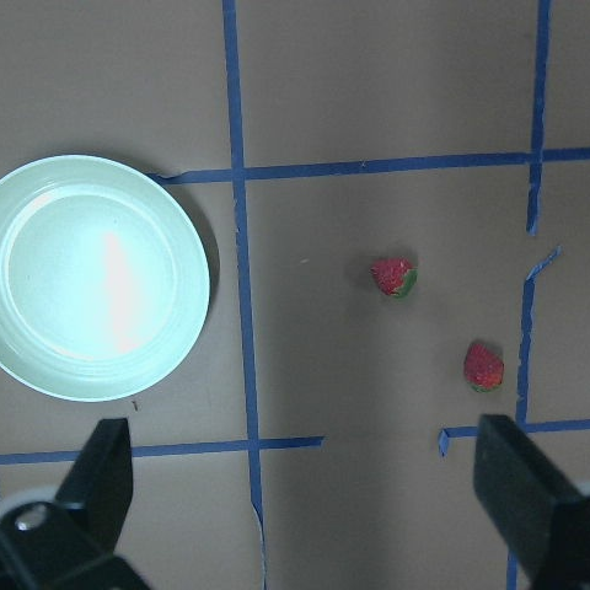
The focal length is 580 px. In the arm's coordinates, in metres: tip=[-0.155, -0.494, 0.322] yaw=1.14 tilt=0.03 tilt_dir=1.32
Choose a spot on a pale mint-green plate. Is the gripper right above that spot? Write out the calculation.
Pale mint-green plate: at (82, 277)
Where the gripper would land: (270, 262)
Gap right in the image ≈ -0.154 m
Gap up in the image ≈ -0.008 m
Image right, in the arm's axes = (cos(yaw), sin(yaw)) = (cos(1.14), sin(1.14)) = (0.418, 0.909)
Image up, in the arm's axes = (-sin(yaw), cos(yaw)) = (-0.909, 0.418)
Move = gap right · image right + gap up · image up = -0.154 · (0.418, 0.909) + (-0.008) · (-0.909, 0.418) = (-0.057, -0.143) m
New position = tip + move = (-0.155, -0.494) + (-0.057, -0.143) = (-0.212, -0.637) m
Distance to move = √((-0.057)² + (-0.143)²) = 0.154 m
Lined up (within 0.02 m)? 0.154 ≥ 0.02, so no
